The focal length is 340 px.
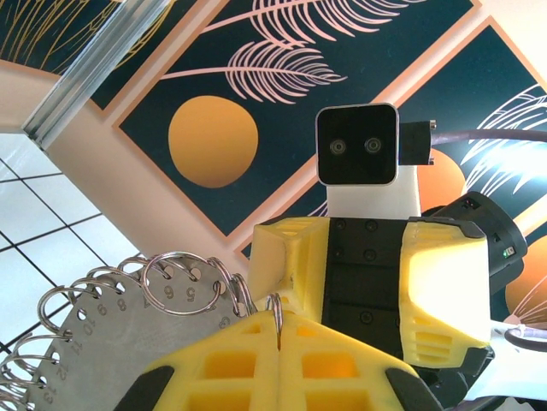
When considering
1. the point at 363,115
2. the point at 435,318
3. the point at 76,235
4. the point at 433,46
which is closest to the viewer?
the point at 435,318

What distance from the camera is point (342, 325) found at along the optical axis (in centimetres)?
16.7

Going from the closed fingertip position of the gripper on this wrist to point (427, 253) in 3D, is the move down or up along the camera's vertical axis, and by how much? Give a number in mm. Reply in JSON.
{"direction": "up", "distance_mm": 21}

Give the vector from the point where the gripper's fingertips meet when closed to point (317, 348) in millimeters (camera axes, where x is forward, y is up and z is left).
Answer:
(-22, 4, -8)

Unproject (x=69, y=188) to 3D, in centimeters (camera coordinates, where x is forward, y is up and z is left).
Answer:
(59.2, 3.3, 35.7)

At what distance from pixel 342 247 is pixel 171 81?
58.2 cm

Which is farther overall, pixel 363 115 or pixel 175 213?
pixel 175 213

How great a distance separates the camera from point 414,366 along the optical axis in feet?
0.427

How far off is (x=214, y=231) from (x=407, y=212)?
54.9cm

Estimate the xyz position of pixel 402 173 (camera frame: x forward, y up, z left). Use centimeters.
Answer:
(18.0, 1.8, -7.0)

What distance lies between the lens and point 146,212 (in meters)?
0.698

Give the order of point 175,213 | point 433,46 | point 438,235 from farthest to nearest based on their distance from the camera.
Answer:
1. point 175,213
2. point 433,46
3. point 438,235

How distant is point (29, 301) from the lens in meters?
0.389

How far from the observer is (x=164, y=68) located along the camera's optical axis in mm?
641

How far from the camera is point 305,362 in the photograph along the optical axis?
0.228 feet

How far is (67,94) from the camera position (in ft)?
2.099

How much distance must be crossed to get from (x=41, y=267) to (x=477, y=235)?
494 millimetres

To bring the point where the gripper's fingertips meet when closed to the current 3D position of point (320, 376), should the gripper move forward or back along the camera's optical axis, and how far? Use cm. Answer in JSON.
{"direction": "back", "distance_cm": 2.2}

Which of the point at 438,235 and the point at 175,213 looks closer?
the point at 438,235

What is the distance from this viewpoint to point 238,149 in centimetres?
66.1

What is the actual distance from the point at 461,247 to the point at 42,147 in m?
0.786

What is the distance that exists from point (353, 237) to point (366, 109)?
0.067m

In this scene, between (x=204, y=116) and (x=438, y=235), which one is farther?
(x=204, y=116)

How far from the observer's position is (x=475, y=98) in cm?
60.2

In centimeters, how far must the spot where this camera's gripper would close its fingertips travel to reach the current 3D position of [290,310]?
1.8

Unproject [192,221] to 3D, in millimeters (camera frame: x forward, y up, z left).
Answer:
(694, -28, 162)
